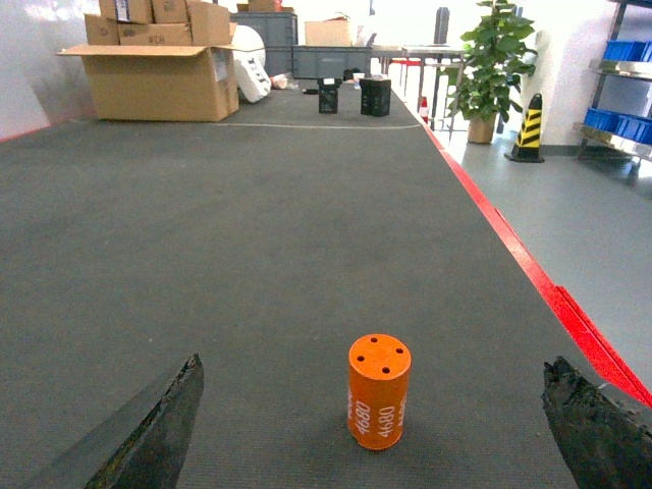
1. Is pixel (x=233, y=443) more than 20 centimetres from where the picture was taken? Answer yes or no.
yes
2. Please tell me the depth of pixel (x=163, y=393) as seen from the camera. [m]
roughly 0.083 metres
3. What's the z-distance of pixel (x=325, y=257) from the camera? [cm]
roughly 57.6 centimetres
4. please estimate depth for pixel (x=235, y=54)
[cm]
roughly 172.5 centimetres
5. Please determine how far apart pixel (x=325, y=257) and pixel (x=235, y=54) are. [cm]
roughly 148.6 centimetres
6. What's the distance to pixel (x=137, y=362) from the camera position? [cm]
roughly 38.7 centimetres
